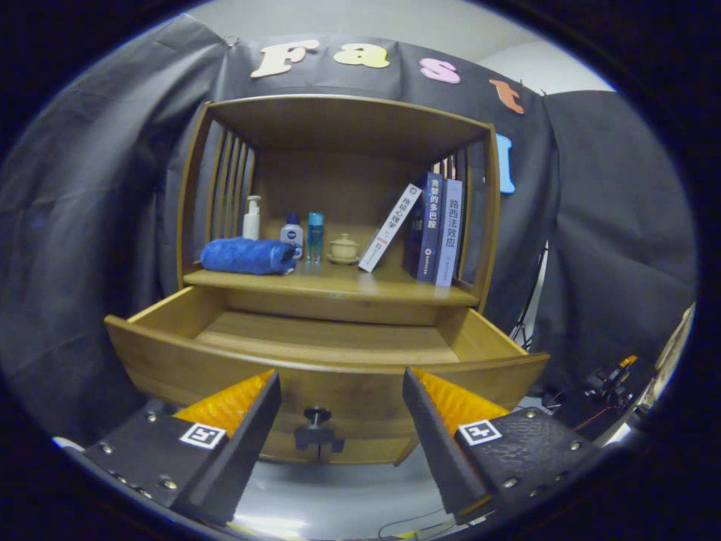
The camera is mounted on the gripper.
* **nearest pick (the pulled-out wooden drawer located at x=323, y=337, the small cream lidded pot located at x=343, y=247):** the pulled-out wooden drawer
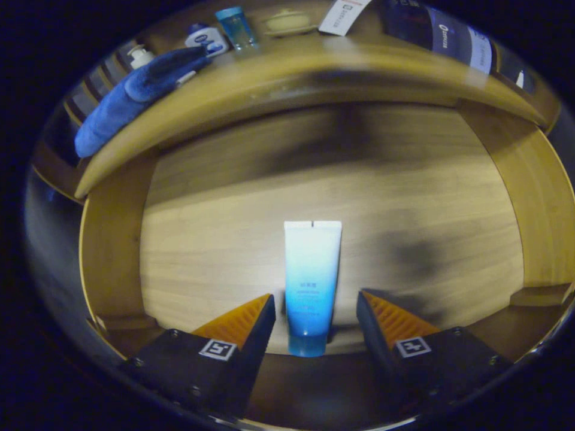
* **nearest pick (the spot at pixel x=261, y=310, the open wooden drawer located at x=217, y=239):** the spot at pixel x=261, y=310
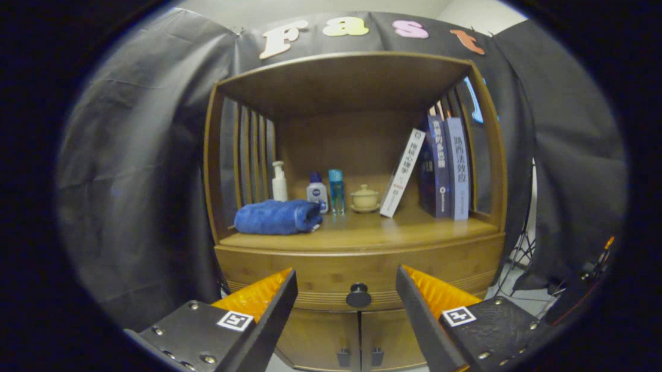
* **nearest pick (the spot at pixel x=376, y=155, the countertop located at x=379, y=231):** the countertop located at x=379, y=231
